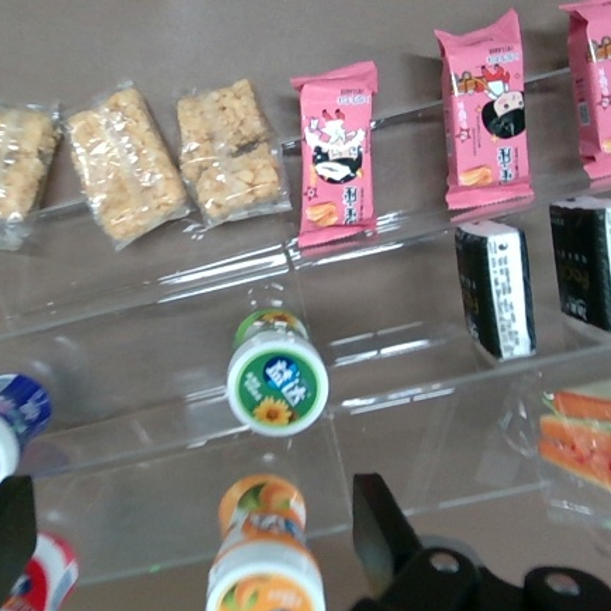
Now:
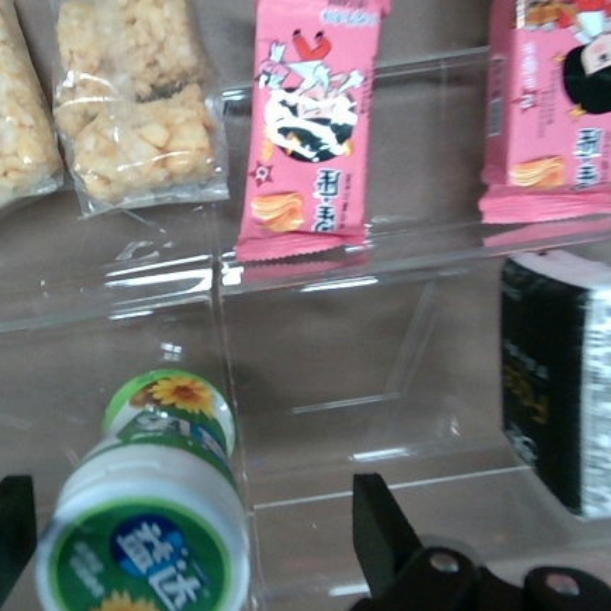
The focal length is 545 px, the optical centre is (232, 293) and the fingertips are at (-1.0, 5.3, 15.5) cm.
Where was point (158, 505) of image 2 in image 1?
[284, 352]
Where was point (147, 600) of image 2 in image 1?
[281, 400]
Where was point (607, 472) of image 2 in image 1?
[510, 332]
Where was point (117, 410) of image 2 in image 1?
[244, 330]
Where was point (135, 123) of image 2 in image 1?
[233, 170]
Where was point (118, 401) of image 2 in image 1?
[243, 328]
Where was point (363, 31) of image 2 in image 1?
[363, 106]
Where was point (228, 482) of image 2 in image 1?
[314, 347]
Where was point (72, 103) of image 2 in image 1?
[192, 161]
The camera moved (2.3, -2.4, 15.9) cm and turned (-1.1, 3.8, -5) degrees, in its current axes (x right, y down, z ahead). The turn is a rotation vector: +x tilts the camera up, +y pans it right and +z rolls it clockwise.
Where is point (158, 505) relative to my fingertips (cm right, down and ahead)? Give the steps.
Same point in image 1: (284, 352)
Lens distortion: small
Without the rotation = (284, 352) rotated by (1.1, -3.8, 5) degrees = (243, 344)
Shift in y = 344 - 505 = -161 px
Pixels from centre = 344 - 293 = 51 px
Depth = (focal length * move down - pixels from centre * move ahead) / shift = (545 * (-2.4) - 51 * 15.9) / (-161) = (-1308 - 810.9) / (-161) = -2118.9 / (-161) = 13.2 cm
Right of the camera = (x - centre x) * depth / focal length = (158 - 232) * 13.2 / 545 = -1.8 cm
Down from the camera = (y - centre y) * depth / focal length = (505 - 293) * 13.2 / 545 = 5.1 cm
From the fingertips = (right, down, depth) - fingertips = (-1.8, 5.1, 13.2) - (-1.0, 5.3, 15.5) = (-0.8, -0.2, -2.3) cm
Would closing now pinch that exact spot? yes
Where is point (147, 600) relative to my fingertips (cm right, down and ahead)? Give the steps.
Same point in image 1: (281, 400)
Lens distortion: small
Without the rotation = (281, 400) rotated by (1.1, -3.8, 5) degrees = (236, 391)
Shift in y = 391 - 600 = -209 px
Pixels from centre = 391 - 293 = 98 px
Depth = (focal length * move down - pixels from centre * move ahead) / shift = (545 * (-2.4) - 98 * 15.9) / (-209) = (-1308 - 1558.2) / (-209) = -2866.2 / (-209) = 13.7 cm
Right of the camera = (x - centre x) * depth / focal length = (147 - 232) * 13.7 / 545 = -2.1 cm
Down from the camera = (y - centre y) * depth / focal length = (600 - 293) * 13.7 / 545 = 7.7 cm
From the fingertips = (right, down, depth) - fingertips = (-2.1, 7.7, 13.7) - (-1.0, 5.3, 15.5) = (-1.1, 2.4, -1.8) cm
Would closing now pinch that exact spot? no
